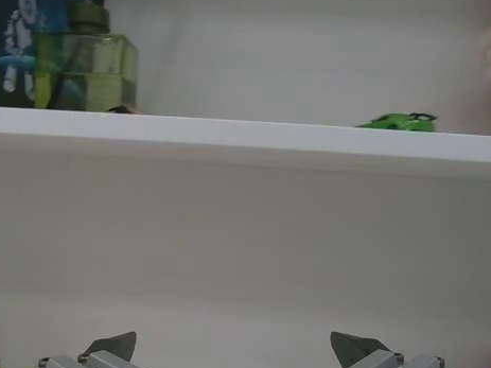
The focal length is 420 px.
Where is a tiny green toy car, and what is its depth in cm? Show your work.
Location: (399, 121)
Opposite edges: (374, 119), (435, 123)
Size in pixels = sqrt((435 - 374)^2 + (123 - 119)^2) = 61 px
True size ≈ 4.9 cm
Distance from the camera = focal length * true size / size in pixels = 420 * 4.9 / 61 = 33.7 cm
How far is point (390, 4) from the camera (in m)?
0.497
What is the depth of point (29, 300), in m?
0.567
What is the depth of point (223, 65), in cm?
51.5
